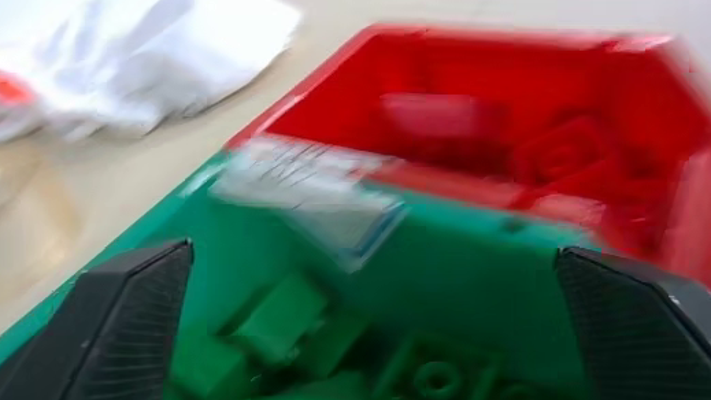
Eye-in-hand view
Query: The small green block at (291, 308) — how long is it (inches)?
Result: 1.4 in.
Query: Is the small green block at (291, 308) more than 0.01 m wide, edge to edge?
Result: Yes.
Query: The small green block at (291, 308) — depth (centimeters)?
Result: 21.3 cm.
